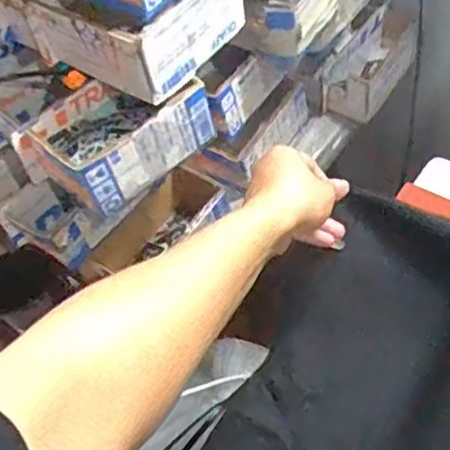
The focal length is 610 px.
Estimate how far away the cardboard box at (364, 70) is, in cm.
87.3
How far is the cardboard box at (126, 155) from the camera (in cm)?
61.2
